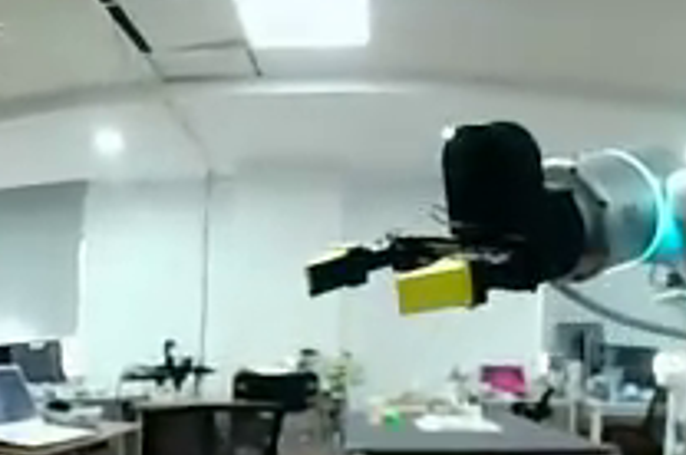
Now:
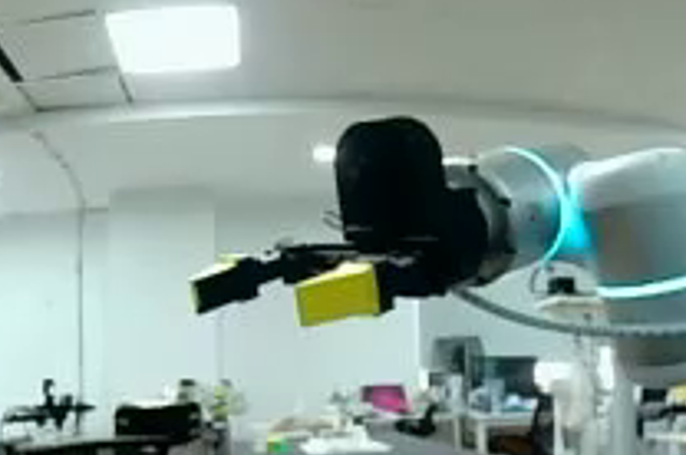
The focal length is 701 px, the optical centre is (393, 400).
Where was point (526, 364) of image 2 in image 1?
[645, 354]
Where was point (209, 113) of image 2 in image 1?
[338, 89]
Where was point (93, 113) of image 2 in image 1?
[222, 85]
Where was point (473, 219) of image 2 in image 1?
[570, 219]
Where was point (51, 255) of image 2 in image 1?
[177, 220]
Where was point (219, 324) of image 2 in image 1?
[339, 300]
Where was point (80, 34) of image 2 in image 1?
[209, 9]
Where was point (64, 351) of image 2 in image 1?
[187, 313]
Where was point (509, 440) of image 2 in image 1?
[623, 429]
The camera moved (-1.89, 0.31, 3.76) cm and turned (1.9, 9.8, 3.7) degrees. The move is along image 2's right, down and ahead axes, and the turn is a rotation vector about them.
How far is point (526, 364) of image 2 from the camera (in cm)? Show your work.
Same point in image 1: (645, 354)
Lens distortion: too large to triangulate
Estimated depth ≈ 459.2 cm
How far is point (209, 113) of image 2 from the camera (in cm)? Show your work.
Same point in image 1: (338, 89)
Lens distortion: too large to triangulate
Estimated depth ≈ 300.3 cm
